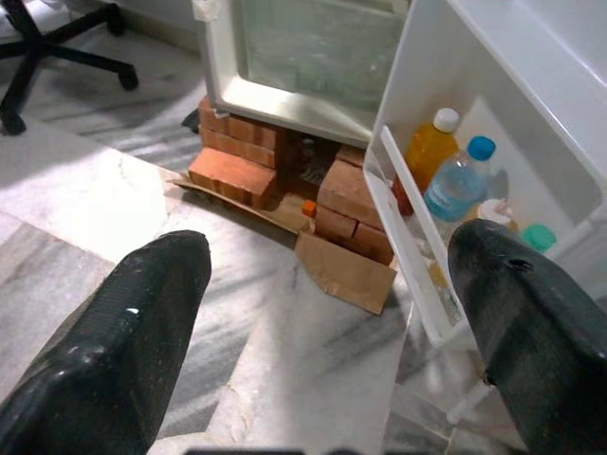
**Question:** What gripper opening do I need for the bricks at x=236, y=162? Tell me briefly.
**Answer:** Close to 0.101 meters.

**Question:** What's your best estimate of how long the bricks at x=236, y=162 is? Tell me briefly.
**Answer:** Around 0.205 meters, longest side.

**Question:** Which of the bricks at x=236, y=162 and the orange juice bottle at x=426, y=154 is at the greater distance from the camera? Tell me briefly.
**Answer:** Looks like the bricks.

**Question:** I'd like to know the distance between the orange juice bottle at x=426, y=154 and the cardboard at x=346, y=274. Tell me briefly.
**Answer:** About 0.393 meters, straight-line.

